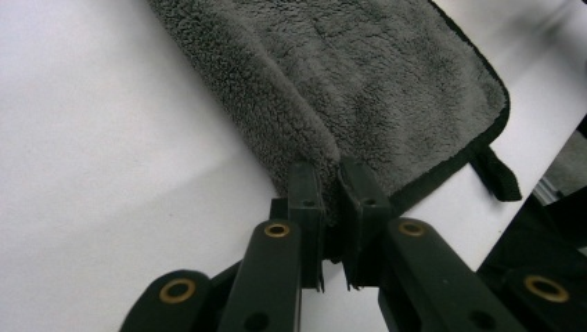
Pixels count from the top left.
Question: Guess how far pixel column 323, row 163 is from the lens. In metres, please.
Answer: Approximately 0.097m.

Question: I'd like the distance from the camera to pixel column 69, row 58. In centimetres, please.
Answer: Approximately 12.1cm.

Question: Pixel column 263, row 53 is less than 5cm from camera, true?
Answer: No.

